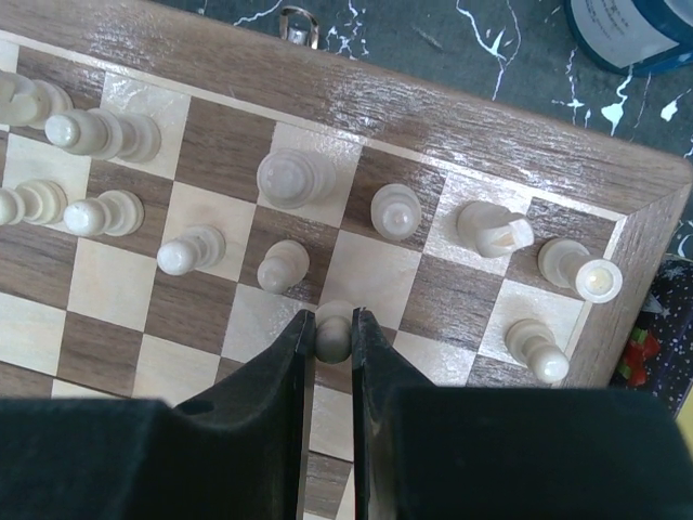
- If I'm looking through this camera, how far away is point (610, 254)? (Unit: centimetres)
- Approximately 16.2 cm.
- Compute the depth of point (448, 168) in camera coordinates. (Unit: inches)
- Depth: 6.3 in.
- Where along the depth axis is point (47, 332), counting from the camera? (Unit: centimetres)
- Maybe 18.2 cm.
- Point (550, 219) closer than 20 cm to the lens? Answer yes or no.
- yes
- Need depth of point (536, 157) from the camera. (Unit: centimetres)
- Somewhere near 15.8 cm.
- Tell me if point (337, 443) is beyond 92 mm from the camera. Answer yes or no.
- yes
